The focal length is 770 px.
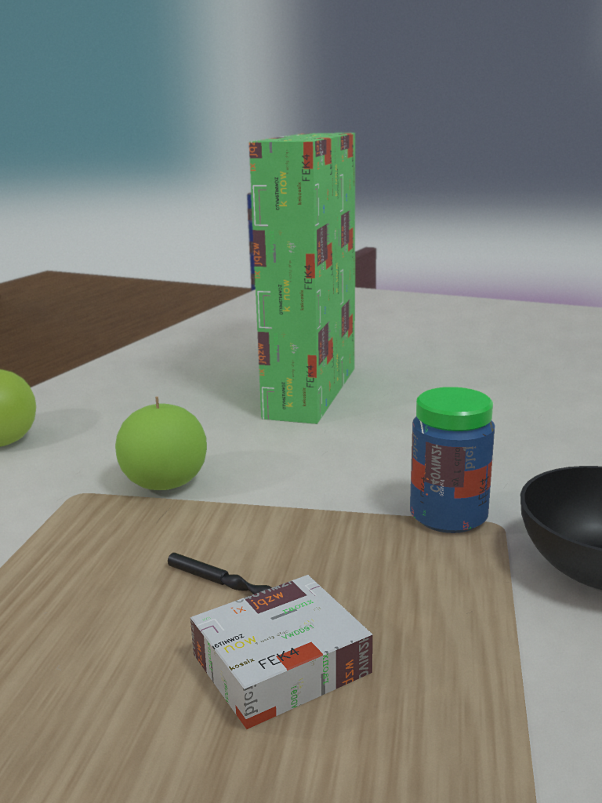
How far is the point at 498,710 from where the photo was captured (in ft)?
1.35

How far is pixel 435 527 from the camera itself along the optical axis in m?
0.58

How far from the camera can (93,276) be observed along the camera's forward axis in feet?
20.16

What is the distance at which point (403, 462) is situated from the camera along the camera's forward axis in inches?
27.71

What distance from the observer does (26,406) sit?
2.427 feet

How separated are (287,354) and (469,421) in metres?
0.27

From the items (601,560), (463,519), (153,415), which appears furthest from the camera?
(153,415)

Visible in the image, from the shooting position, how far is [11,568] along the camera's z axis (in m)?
0.55

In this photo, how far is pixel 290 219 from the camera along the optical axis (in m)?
0.72

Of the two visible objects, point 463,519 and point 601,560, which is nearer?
point 601,560

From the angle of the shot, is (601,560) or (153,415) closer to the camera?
(601,560)

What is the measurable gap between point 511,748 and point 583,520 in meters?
0.23

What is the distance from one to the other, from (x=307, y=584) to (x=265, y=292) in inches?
14.08

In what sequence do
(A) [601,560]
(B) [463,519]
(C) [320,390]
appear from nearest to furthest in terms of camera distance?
(A) [601,560] → (B) [463,519] → (C) [320,390]

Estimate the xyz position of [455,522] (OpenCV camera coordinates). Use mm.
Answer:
(116, 90, 574)

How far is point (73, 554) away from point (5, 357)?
389.5cm

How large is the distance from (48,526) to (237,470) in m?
0.17

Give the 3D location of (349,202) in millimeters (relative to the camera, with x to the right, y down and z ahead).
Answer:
(53, -220, 852)

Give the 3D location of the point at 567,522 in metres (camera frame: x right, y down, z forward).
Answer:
(0.198, 0.090, 0.571)

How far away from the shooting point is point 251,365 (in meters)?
0.98

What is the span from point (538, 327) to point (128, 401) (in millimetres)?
600

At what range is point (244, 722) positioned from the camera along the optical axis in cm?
40.5
